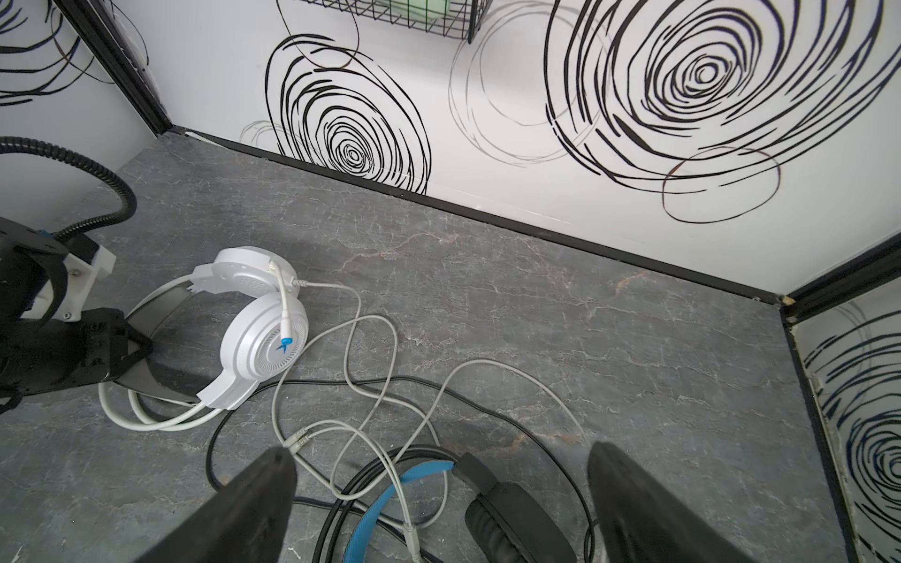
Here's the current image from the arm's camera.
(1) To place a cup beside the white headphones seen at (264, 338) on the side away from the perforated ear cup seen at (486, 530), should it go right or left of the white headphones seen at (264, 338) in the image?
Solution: left
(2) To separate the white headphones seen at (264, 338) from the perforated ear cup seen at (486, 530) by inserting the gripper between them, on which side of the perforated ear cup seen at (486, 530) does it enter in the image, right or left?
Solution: left
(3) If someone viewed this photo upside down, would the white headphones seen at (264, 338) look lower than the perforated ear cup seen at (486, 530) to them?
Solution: yes
